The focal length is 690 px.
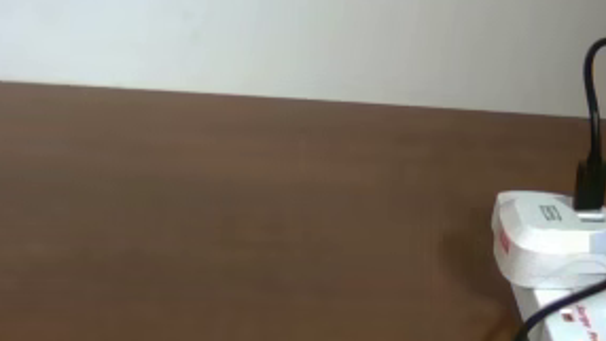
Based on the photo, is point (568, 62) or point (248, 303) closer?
point (248, 303)

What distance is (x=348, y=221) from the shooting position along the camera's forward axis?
454 millimetres

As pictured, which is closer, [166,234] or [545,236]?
[545,236]

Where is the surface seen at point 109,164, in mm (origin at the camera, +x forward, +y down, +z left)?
(507, -5, 140)

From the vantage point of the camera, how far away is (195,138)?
0.548 m

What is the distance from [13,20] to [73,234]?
0.265m

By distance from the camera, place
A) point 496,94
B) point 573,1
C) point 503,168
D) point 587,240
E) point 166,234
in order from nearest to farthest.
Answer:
1. point 587,240
2. point 166,234
3. point 503,168
4. point 573,1
5. point 496,94

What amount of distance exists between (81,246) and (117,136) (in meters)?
0.149

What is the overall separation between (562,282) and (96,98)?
424 millimetres

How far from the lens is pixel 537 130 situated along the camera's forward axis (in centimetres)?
59.8

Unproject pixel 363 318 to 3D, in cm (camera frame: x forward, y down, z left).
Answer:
(36.9, 8.0, -3.3)

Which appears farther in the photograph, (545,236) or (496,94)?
(496,94)

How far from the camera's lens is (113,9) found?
0.595 metres

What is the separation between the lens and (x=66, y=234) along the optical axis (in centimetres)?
42.6

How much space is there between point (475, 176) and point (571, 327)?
0.656 feet

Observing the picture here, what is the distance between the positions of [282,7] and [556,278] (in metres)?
0.343

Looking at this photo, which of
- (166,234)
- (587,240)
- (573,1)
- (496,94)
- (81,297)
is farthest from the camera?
(496,94)

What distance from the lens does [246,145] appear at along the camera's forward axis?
0.545m

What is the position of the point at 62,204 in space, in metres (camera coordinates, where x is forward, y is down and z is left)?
(0.455, 0.022, 0.156)

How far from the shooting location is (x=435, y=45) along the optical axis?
60.0cm

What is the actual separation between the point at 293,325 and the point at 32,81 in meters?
0.390

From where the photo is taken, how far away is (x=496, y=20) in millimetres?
589

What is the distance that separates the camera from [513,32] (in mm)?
593
